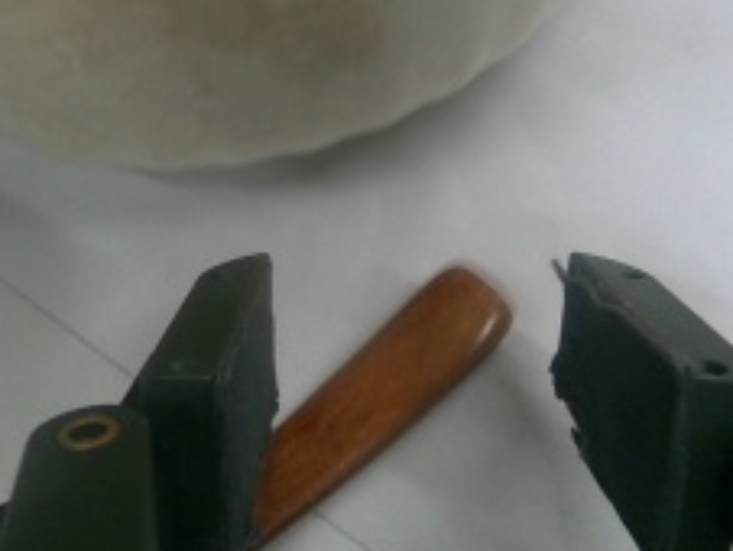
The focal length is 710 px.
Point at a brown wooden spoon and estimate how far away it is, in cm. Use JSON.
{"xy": [368, 403], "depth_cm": 11.5}
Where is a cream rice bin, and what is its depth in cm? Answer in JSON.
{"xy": [189, 14], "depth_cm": 8.2}
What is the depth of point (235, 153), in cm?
11.7
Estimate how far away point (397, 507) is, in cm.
11.3
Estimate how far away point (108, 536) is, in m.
0.056
